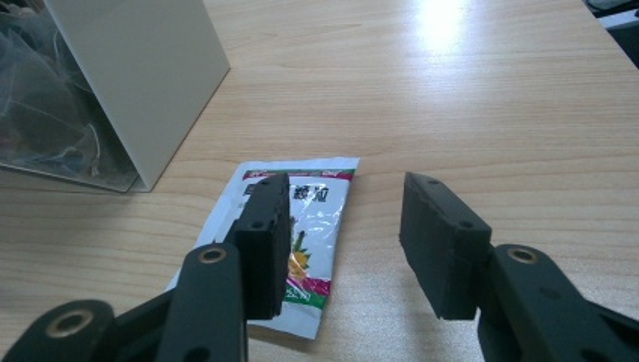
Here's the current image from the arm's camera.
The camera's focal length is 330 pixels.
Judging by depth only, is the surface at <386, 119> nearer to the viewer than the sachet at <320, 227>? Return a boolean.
false
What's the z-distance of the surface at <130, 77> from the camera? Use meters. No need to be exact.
0.17 m
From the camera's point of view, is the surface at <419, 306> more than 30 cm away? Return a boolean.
false
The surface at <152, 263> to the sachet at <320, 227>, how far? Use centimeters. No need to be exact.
8 cm
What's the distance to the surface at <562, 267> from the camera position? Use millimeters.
120 mm
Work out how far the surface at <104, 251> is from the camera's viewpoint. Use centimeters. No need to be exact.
17 cm
